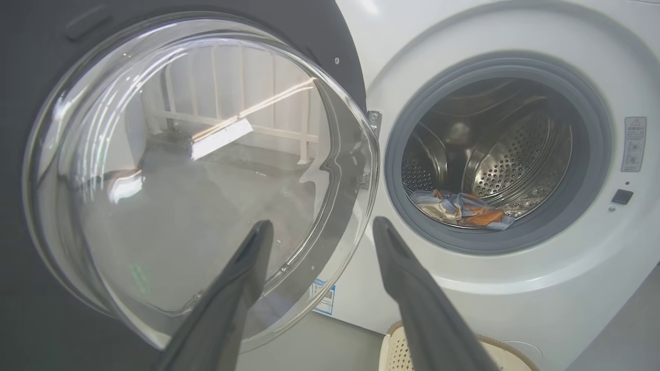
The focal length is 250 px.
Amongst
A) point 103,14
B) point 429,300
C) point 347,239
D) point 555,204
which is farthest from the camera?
point 555,204

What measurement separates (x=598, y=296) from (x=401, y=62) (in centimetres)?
50.8

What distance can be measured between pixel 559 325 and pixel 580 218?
8.35 inches

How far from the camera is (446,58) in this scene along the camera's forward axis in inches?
14.12

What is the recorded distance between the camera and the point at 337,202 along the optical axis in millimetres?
330

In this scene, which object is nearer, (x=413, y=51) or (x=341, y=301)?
(x=413, y=51)

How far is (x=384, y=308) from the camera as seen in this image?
546 mm

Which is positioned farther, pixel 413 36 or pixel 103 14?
pixel 413 36

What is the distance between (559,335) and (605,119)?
1.289 ft

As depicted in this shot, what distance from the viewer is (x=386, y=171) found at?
0.449 metres

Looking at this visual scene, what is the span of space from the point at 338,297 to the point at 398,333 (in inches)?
6.03

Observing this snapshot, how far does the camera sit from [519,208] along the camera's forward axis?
48.4 centimetres

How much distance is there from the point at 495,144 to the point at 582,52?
394mm

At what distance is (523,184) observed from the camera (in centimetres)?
68.0

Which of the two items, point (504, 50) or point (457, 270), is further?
point (457, 270)

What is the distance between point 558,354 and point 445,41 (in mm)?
611

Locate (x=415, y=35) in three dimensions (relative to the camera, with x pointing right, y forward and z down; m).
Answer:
(0.119, 0.345, -0.202)

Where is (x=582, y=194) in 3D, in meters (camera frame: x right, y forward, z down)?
(0.386, 0.367, 0.022)

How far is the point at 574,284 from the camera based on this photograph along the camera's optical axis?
403mm

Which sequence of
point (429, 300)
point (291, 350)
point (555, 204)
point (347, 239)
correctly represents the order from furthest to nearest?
1. point (291, 350)
2. point (555, 204)
3. point (347, 239)
4. point (429, 300)

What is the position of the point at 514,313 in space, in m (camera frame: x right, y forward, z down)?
(0.344, 0.455, 0.250)

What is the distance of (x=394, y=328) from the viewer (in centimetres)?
48.6

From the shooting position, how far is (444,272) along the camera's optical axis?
490 mm
